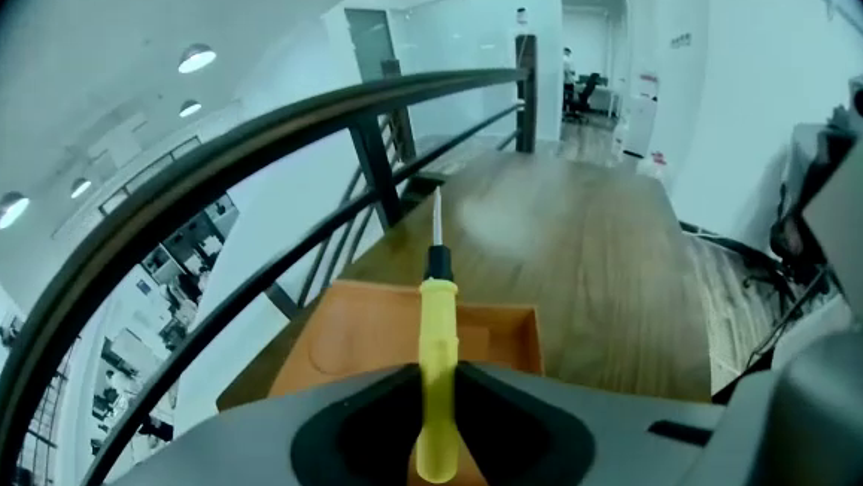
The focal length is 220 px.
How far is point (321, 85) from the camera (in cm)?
255.7
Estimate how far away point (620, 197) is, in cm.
45.2
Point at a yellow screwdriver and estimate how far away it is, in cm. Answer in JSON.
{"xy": [437, 445], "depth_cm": 9.1}
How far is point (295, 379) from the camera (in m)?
0.190
